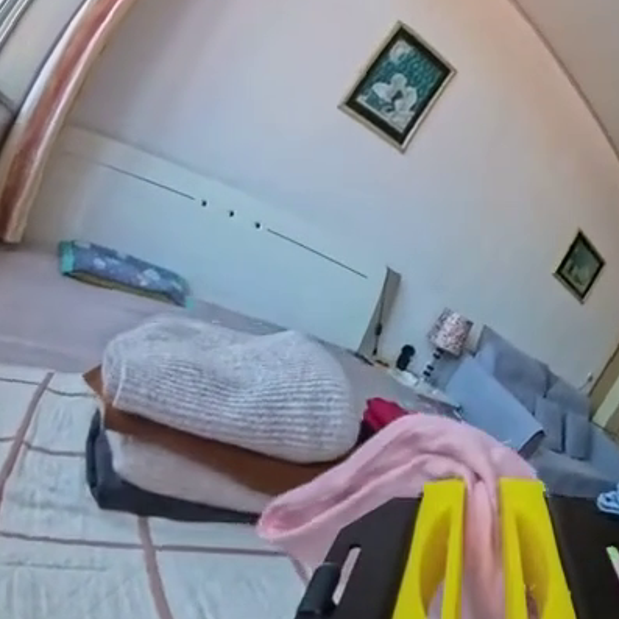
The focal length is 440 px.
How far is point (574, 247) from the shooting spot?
4026mm

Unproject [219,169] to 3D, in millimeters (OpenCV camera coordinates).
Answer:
(-567, -856, 2748)

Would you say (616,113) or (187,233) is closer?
(187,233)

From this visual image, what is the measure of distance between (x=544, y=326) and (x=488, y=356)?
1.08 meters

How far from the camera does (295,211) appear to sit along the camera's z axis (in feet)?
9.79

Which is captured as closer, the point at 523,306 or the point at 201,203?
the point at 201,203

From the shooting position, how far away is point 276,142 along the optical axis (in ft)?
9.30

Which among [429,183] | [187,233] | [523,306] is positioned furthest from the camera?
[523,306]

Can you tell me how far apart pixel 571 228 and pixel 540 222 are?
0.48 meters

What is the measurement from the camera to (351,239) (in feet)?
10.38

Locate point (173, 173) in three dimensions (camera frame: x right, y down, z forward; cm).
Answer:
(-80.5, -81.4, 263.4)

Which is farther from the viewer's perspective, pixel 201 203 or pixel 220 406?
pixel 201 203

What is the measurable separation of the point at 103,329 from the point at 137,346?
970 mm

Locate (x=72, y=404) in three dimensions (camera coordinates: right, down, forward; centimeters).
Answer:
(-51.0, 15.1, 89.5)

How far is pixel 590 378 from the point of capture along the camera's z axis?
476.3cm

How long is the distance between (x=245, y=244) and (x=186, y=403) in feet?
7.70

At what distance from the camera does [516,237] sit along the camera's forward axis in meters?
3.72

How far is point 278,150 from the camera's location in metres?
2.85

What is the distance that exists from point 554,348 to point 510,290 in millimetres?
1064

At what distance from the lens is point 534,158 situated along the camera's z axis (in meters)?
3.54

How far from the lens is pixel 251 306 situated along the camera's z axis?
2957 millimetres

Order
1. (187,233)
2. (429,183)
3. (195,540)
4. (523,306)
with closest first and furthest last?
1. (195,540)
2. (187,233)
3. (429,183)
4. (523,306)

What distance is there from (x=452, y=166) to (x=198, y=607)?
3406 millimetres
